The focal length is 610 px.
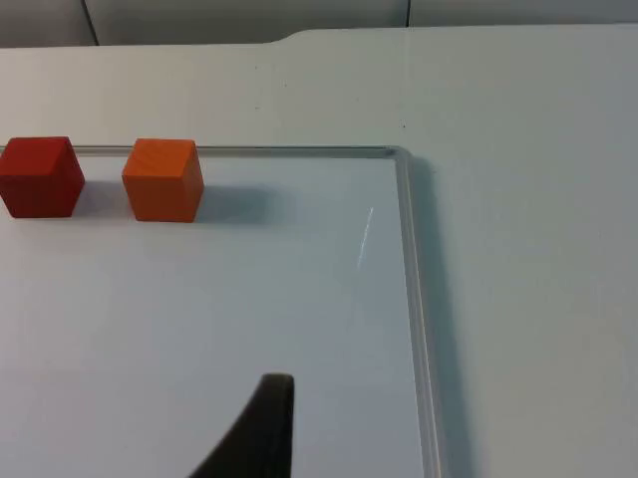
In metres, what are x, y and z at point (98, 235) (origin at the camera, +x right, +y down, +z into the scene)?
(-0.184, -0.018, 0.510)

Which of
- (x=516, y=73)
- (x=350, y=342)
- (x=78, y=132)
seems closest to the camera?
(x=350, y=342)

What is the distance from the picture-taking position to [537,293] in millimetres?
461

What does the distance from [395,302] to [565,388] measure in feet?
0.421

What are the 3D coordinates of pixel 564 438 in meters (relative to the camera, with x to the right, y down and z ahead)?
(0.153, 0.114, 0.382)

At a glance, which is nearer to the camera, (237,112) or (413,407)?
(413,407)

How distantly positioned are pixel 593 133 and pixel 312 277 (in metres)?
0.322

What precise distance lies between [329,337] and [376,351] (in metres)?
0.035

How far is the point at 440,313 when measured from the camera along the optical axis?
450 mm

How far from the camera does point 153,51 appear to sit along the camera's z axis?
0.714 m

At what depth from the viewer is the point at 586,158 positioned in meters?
0.566

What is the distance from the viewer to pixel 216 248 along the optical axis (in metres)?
0.497

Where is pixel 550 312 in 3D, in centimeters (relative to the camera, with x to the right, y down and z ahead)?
(17.0, 4.1, 44.9)

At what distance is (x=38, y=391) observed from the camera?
0.414m

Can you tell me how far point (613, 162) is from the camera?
56.1 cm

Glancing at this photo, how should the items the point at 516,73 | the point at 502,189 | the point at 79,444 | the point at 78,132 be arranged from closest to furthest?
the point at 79,444 < the point at 502,189 < the point at 78,132 < the point at 516,73

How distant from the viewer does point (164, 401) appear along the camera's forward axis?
40.4cm

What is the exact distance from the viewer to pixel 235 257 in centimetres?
49.0

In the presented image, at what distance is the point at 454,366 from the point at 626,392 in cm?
11.1

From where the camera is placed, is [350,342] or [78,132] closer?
[350,342]

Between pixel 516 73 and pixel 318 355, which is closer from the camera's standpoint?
pixel 318 355

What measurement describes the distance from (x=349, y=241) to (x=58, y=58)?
0.445 metres

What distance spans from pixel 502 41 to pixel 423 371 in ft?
1.527
